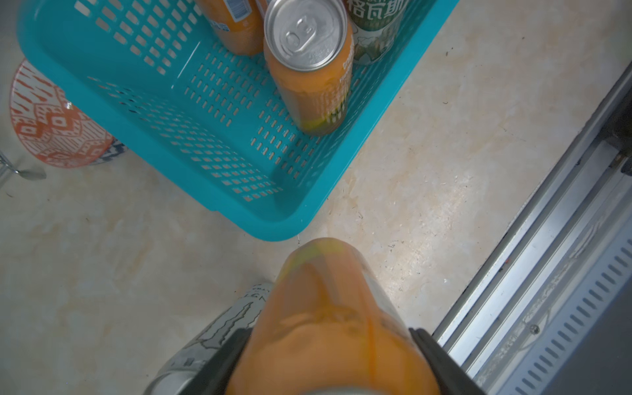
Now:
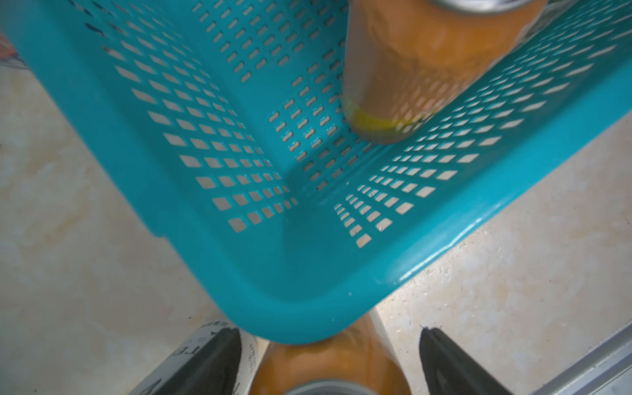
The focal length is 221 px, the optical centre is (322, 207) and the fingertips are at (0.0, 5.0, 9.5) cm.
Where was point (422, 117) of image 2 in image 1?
[336, 109]
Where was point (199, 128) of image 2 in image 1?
[213, 159]
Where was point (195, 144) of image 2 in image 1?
[214, 167]
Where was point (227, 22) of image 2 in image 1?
[208, 93]
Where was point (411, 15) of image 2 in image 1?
[292, 77]
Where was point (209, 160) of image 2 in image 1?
[224, 173]
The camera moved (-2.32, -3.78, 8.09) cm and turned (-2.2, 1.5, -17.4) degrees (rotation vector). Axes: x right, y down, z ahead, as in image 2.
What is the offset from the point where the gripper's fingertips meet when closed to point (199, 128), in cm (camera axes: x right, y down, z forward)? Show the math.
Same point in image 1: (213, 159)
Lens distortion: small, but non-square pixels can throw off triangulation
Depth ≈ 10.8 cm
Right of the camera ≈ -6.0 cm
Down from the camera ≈ -3.6 cm
From the fingertips = (right, down, depth) - fingertips = (-6.0, -3.6, 10.8) - (0.0, 5.0, 9.5) = (-6.0, -8.6, 1.3) cm
Would the fingertips close on that exact spot? no
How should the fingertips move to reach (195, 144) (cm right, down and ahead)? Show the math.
Same point in image 1: (214, 167)
Lens distortion: small
Corrected for the turn = (214, 167) rotated by (2.2, -1.5, 17.4) degrees = (224, 126)
Shift in x = 224 - 195 = 29 px
Pixels from centre = 224 - 322 = -98 px
Depth = (focal length * move right - pixels from centre * move ahead) / shift = (221 * (-2.32) - (-98) * 8.09) / 29 = (-512.72 - (-792.82)) / 29 = 280.1 / 29 = 9.7 cm
Right of the camera ≈ -5.6 cm
Down from the camera ≈ -2.6 cm
From the fingertips = (right, down, depth) - fingertips = (-5.6, -2.6, 9.7) - (0.0, 5.0, 9.5) = (-5.6, -7.6, 0.2) cm
Would the fingertips close on that exact spot? no
